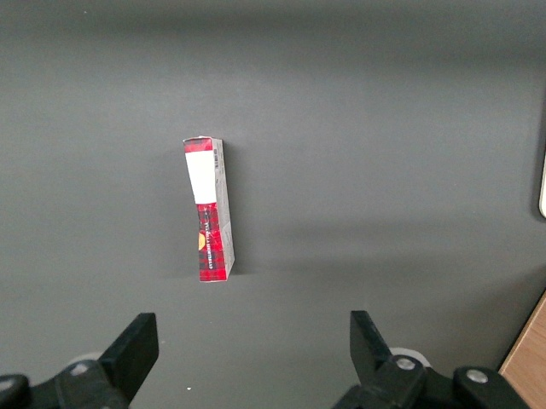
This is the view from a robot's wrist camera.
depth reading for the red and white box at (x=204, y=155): 43.0 cm
